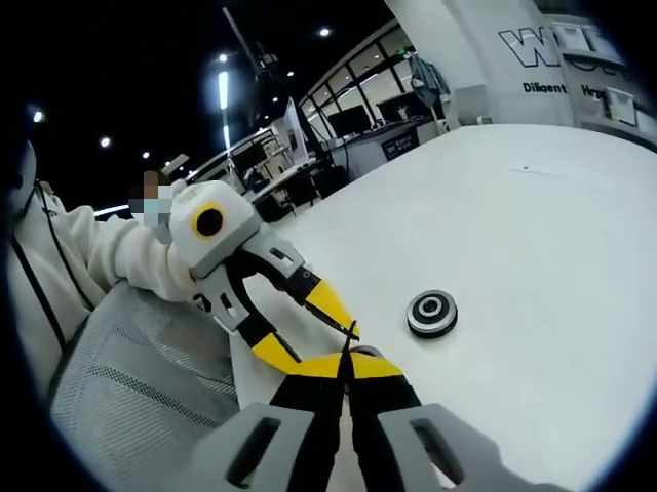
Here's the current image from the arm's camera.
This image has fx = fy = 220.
The extra depth of the point at (165,310) over the point at (457,385) is 12 cm.
From where the picture was taken, the point at (238,214) is about 16 cm away.
The point at (494,215) lies at roughly 24 cm from the camera.
The point at (238,128) lies at roughly 420 cm from the camera.
